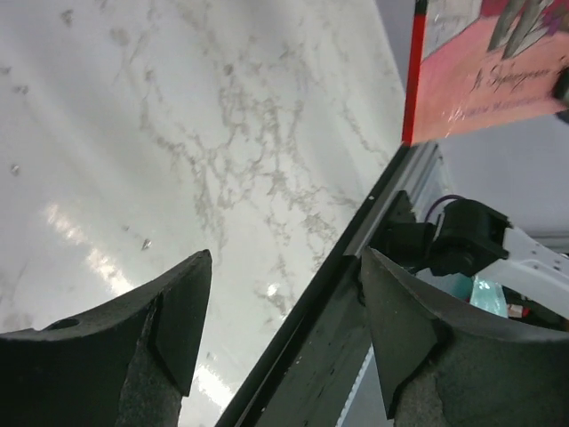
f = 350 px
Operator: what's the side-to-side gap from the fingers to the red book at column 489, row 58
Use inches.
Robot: 3.3 inches right
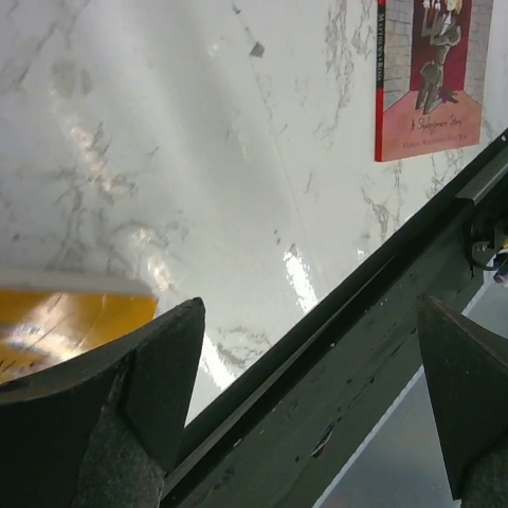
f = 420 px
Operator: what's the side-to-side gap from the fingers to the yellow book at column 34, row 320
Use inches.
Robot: 3.5 inches left
